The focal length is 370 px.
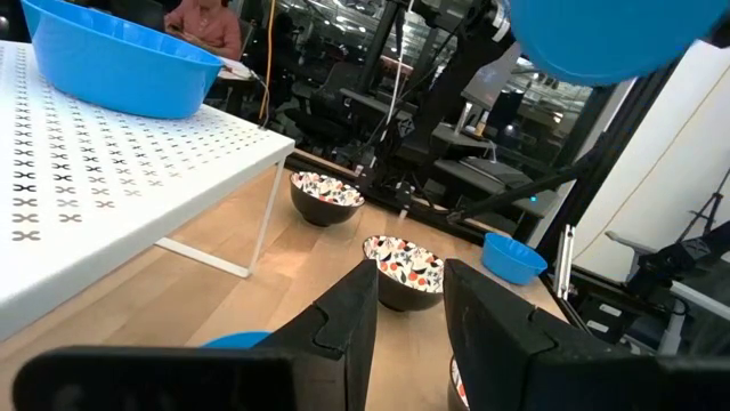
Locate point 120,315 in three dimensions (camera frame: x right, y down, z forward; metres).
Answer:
(-0.195, 0.083, 0.288)

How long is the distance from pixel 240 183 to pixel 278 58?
312.6 centimetres

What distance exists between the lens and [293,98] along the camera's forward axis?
10.265 feet

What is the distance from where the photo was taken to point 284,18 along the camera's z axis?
295.9cm

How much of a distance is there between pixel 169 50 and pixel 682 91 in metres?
2.64

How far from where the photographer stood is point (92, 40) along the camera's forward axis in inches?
8.67

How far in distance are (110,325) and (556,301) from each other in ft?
2.22

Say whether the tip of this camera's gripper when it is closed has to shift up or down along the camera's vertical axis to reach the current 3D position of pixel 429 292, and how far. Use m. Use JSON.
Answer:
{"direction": "down", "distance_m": 0.069}

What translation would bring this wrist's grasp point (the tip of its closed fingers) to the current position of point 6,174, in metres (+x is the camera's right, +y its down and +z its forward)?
(-0.148, -0.033, 0.030)

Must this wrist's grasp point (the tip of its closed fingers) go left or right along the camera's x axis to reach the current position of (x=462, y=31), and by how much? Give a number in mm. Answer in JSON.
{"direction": "right", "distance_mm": 135}

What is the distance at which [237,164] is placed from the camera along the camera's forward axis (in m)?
0.24

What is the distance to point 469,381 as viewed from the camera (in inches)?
3.25

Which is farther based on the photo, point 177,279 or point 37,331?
point 177,279

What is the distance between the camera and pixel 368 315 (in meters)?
0.08

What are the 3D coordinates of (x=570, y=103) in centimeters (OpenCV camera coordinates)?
(153.7, -80.9, 278.2)

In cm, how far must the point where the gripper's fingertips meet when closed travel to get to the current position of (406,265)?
39.4

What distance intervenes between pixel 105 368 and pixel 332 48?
3281 millimetres

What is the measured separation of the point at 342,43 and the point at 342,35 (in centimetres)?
6.1

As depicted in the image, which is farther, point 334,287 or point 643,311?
point 643,311

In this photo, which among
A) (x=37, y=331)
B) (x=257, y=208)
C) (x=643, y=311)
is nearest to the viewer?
(x=37, y=331)

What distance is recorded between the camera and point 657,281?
762mm

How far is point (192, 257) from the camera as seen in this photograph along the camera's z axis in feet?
1.27

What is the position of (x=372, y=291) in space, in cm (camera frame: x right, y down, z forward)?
(0.1, 1.9, 8.6)

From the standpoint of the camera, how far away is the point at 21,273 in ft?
0.33

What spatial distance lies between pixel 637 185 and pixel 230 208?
8.223ft

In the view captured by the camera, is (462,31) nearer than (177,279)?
No

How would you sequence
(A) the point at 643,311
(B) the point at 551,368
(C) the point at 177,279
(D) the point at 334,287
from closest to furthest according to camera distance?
(B) the point at 551,368 → (D) the point at 334,287 → (C) the point at 177,279 → (A) the point at 643,311
